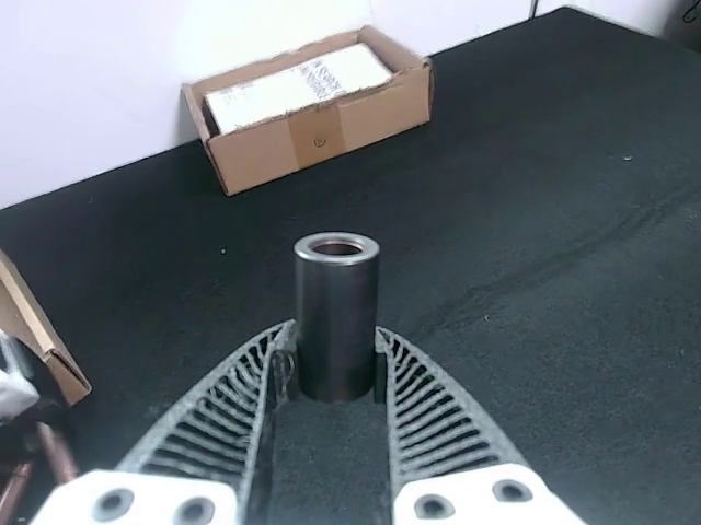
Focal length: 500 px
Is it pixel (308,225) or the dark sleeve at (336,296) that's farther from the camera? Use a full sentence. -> Of pixel (308,225) and the dark sleeve at (336,296), the camera is farther from pixel (308,225).
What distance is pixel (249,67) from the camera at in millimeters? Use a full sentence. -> Looking through the camera, pixel (249,67) is about 451 mm away.
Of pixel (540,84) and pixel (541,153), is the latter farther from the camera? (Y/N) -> N
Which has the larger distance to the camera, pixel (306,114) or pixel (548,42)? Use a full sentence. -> From the camera's viewpoint, the farther of pixel (306,114) and pixel (548,42) is pixel (548,42).
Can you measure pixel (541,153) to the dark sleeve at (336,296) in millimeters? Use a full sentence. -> As the crow flies, pixel (541,153) to the dark sleeve at (336,296) is 293 mm.
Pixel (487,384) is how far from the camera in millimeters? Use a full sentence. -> Relative to the camera, pixel (487,384) sits at a depth of 244 mm.
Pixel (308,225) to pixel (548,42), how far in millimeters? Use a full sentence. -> Taking depth into account, pixel (308,225) and pixel (548,42) are 317 mm apart.
